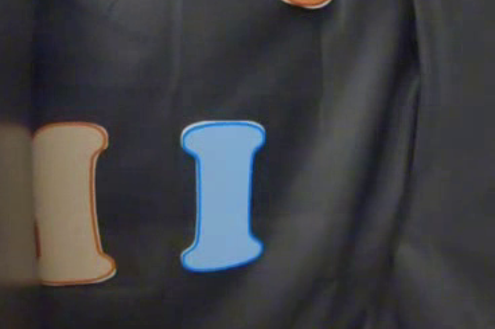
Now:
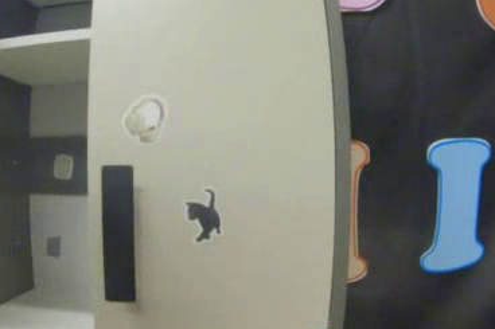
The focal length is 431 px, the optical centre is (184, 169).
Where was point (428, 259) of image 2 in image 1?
[190, 256]
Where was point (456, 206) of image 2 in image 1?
[221, 196]
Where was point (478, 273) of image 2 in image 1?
[256, 271]
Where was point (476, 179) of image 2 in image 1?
[247, 166]
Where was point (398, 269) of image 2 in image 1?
[156, 267]
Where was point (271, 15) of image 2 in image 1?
out of view
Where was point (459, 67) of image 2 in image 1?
[229, 41]
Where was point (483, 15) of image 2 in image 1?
out of view
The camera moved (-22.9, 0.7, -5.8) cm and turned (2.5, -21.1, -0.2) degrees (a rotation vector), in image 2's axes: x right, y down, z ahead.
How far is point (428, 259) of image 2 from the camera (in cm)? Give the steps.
Match in image 1: (190, 256)
Lens distortion: too large to triangulate
Estimated depth ~ 81.3 cm
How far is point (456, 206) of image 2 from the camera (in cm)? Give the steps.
Match in image 1: (221, 196)
Lens distortion: too large to triangulate
Estimated depth ~ 80.0 cm
